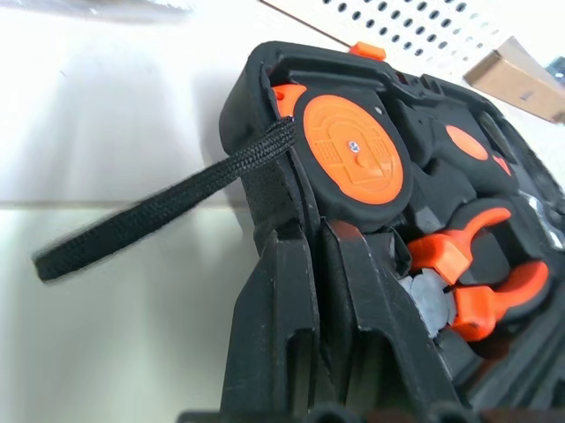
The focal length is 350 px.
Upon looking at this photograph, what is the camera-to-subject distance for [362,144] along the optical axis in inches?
4.82

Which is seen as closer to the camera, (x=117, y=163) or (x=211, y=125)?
(x=117, y=163)

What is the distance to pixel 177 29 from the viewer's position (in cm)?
17.3

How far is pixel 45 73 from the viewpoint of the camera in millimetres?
121

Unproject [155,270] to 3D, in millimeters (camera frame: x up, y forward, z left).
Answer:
(-17, 103, 37)

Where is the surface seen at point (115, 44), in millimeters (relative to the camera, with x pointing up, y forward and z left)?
(73, 146, 71)

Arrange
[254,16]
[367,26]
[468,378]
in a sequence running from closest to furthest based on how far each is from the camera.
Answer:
[468,378] < [254,16] < [367,26]

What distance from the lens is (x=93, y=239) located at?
7.8 cm

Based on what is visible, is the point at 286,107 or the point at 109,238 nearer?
the point at 109,238

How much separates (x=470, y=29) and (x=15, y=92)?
1.068ft

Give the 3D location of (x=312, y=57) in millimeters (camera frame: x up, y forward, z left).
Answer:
(59, 129, -11)

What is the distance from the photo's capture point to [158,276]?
0.335 feet

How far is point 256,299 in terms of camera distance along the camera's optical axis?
0.221 feet

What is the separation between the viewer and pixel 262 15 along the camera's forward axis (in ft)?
0.76

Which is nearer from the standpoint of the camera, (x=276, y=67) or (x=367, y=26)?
(x=276, y=67)

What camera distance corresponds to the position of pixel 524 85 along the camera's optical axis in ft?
1.47

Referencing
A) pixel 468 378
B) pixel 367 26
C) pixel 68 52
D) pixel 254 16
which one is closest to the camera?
pixel 468 378

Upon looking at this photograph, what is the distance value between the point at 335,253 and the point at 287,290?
15mm

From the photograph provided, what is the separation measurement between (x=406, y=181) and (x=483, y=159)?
0.07 metres

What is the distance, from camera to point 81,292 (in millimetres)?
89

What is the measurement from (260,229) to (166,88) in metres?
0.08
